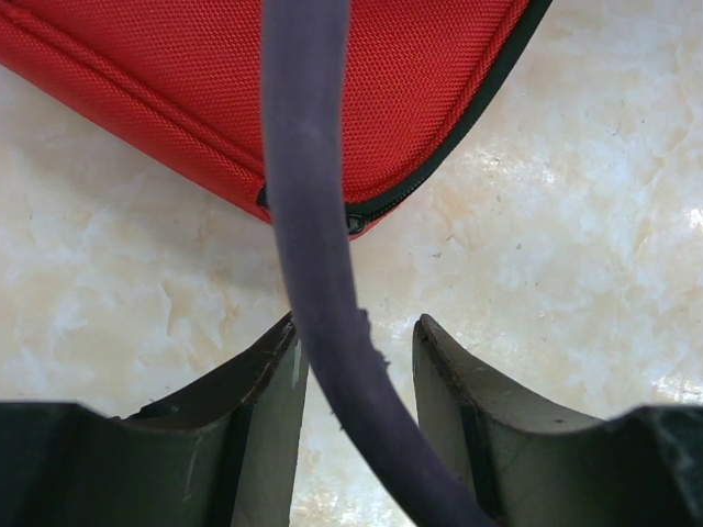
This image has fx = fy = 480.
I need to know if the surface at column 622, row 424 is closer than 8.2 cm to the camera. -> yes
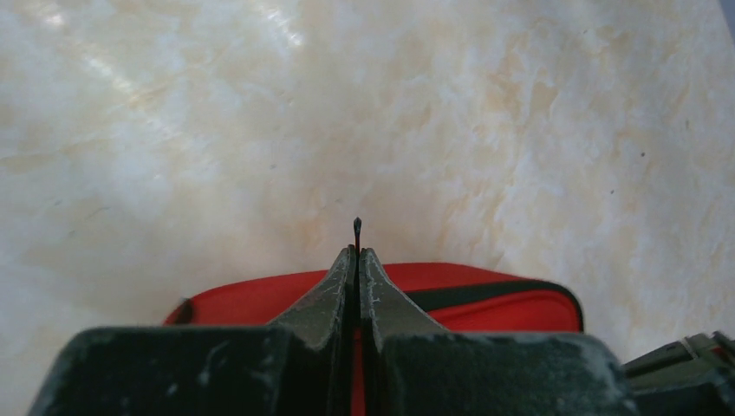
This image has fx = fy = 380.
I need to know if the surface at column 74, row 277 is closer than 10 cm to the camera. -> no
